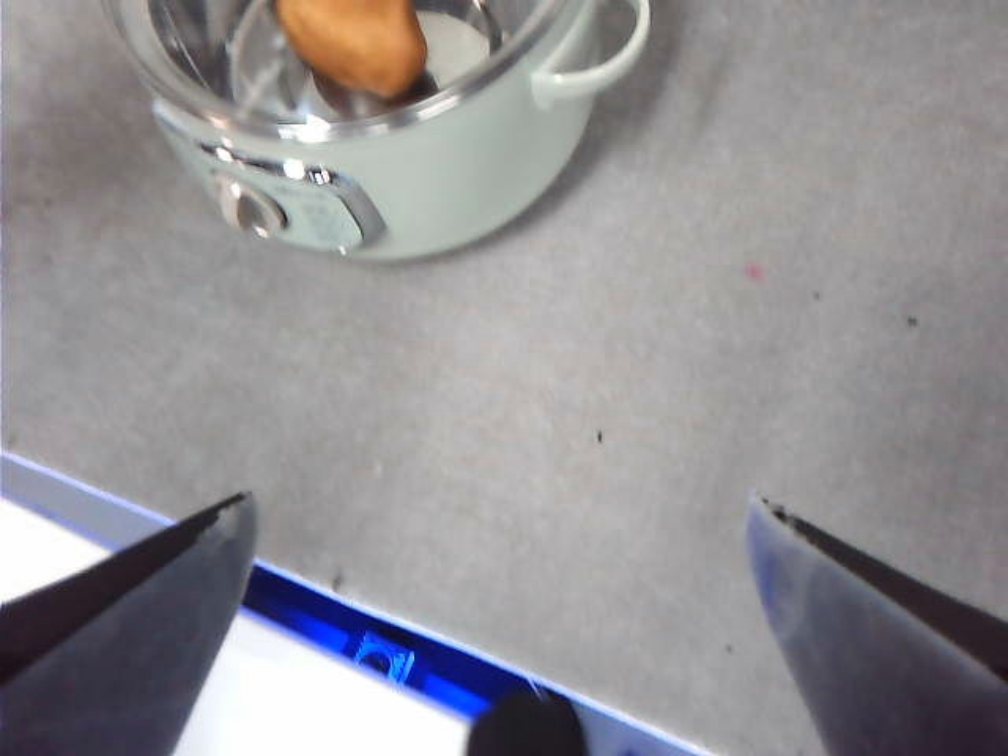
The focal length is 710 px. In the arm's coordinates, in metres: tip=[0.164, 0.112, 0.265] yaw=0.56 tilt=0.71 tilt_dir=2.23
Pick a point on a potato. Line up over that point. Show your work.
Potato: at (350, 44)
Where the gripper would land: (549, 584)
Error right in the image ≈ -0.098 m
Error up in the image ≈ 0.256 m
Image right, in the arm's axes = (cos(yaw), sin(yaw)) = (cos(0.56), sin(0.56)) = (0.847, 0.531)
Image up, in the arm's axes = (-sin(yaw), cos(yaw)) = (-0.531, 0.847)
Move = error right · image right + error up · image up = -0.098 · (0.847, 0.531) + 0.256 · (-0.531, 0.847) = (-0.219, 0.165) m
Goal = tip + move = (0.164, 0.112) + (-0.219, 0.165) = (-0.055, 0.277) m
Distance to move = √((-0.219)² + 0.165²) = 0.274 m
Lined up to begin with (within 0.02 m)? 0.274 ≥ 0.02, so no
